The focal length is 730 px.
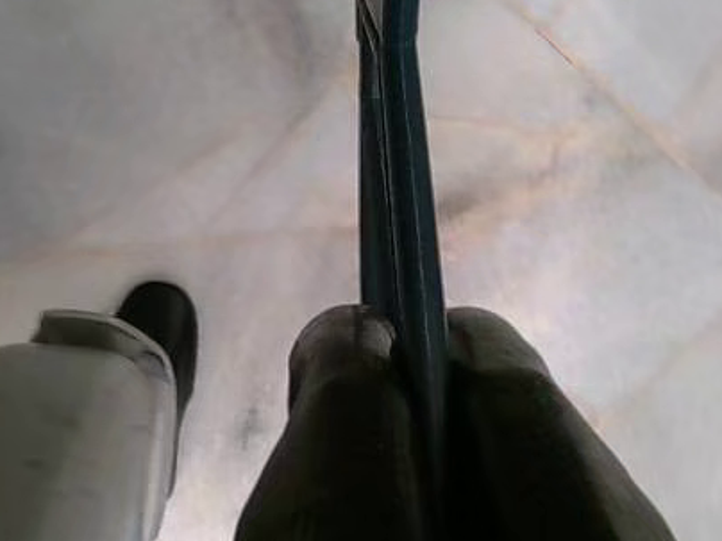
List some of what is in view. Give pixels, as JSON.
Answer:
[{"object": "thin blue hanger", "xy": [399, 97]}]

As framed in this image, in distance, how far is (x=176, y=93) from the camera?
0.590 m

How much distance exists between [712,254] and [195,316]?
472 mm

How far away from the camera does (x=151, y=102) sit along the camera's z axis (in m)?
0.587

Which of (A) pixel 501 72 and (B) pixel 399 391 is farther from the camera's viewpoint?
(A) pixel 501 72

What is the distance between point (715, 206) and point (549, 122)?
0.581ft

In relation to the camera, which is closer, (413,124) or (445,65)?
(413,124)

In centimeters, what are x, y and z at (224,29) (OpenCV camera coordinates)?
(-11.4, -20.0, 59.6)

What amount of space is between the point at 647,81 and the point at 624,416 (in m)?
0.303

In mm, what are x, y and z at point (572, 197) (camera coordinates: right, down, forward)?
(185, -64, 661)

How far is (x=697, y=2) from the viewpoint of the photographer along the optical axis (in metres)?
0.682

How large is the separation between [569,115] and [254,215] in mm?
291

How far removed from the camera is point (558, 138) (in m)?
0.657

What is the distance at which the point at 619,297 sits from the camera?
2.204ft

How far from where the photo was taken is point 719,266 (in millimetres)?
693

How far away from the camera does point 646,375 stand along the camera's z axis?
2.228 ft

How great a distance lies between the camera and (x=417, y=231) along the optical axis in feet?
0.285

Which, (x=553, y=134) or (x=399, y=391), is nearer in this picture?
(x=399, y=391)
